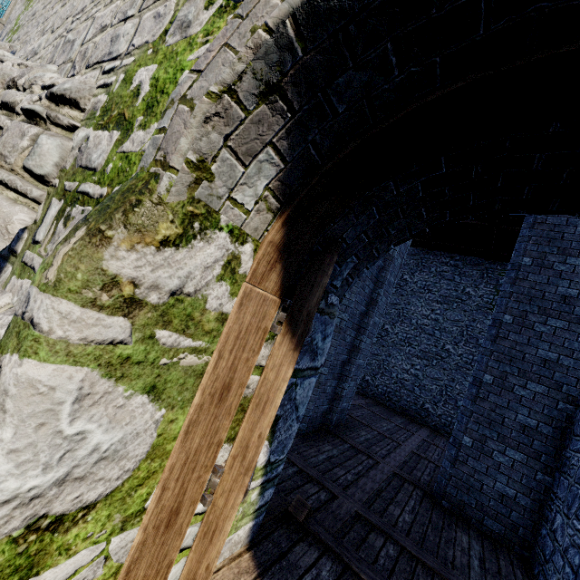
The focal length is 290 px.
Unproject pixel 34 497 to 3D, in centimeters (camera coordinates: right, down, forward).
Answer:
(-99, 81, 113)

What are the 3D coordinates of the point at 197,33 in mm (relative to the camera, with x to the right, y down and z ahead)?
(-538, -1488, 1680)

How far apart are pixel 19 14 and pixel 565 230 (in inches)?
615

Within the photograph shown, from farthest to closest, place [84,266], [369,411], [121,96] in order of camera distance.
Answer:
1. [369,411]
2. [121,96]
3. [84,266]

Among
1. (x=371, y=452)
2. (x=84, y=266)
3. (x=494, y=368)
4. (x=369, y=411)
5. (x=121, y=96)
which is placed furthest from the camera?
(x=369, y=411)

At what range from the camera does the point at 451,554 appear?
480 centimetres

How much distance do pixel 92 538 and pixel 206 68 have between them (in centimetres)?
220

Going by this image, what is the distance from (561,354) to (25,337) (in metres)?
8.64

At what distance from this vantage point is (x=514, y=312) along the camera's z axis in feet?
22.5

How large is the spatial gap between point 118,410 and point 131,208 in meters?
0.89

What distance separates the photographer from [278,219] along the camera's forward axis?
5.67 ft

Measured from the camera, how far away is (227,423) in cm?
193

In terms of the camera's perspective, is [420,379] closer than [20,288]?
No

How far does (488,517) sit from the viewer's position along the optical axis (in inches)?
240

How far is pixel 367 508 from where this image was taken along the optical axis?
507 cm

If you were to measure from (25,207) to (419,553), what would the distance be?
6.47m

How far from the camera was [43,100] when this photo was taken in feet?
8.18

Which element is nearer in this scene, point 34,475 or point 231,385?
point 34,475

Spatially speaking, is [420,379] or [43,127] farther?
[420,379]

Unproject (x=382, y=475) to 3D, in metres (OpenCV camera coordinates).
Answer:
(2.17, 4.32, 6.76)

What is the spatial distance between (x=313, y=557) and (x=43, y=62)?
6.87 m

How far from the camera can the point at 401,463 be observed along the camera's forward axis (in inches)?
322

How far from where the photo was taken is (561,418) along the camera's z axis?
5.97 metres
